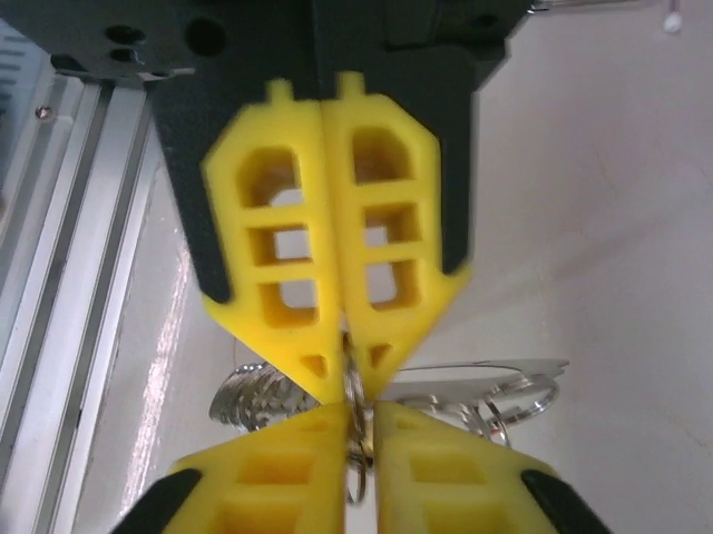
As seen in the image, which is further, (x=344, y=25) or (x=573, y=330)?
(x=573, y=330)

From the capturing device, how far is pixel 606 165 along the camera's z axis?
302 mm

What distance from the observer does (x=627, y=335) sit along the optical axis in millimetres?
272

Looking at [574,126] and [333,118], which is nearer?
[333,118]

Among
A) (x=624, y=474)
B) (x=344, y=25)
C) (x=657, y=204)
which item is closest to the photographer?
(x=344, y=25)

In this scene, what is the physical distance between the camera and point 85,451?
23.3 cm

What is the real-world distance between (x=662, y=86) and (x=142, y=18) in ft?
1.236

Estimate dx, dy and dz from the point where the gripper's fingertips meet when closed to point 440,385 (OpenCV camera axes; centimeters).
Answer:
(4.6, 3.1, 14.5)

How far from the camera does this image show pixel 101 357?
247 mm

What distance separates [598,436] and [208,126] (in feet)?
0.908

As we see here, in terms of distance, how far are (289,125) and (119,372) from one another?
22.7 centimetres

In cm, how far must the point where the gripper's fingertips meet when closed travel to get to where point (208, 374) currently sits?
17.8

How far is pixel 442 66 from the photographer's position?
0.237ft

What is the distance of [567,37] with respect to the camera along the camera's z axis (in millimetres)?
328

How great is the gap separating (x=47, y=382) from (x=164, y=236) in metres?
0.103

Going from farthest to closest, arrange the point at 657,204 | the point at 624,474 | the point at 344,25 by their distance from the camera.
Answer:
the point at 657,204, the point at 624,474, the point at 344,25

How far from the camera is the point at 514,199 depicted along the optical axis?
29.0 cm

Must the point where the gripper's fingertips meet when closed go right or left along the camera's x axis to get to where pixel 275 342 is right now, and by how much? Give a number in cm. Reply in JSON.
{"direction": "left", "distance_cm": 1.7}

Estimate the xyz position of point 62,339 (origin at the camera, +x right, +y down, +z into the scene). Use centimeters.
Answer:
(-16.7, 4.2, 24.8)

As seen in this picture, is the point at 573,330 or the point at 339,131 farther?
the point at 573,330

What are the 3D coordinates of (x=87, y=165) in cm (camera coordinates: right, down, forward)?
(-17.0, -6.5, 27.6)

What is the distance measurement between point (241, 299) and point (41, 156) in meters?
0.271

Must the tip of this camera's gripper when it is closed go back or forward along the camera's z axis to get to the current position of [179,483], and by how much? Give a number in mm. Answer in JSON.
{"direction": "back", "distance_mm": 33}

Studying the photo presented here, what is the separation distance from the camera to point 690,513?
9.74 inches

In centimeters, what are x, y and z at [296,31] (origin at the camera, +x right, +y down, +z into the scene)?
(-0.9, -3.9, 7.1)

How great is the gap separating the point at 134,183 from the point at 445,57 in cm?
25.6

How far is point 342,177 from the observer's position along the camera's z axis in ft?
0.252
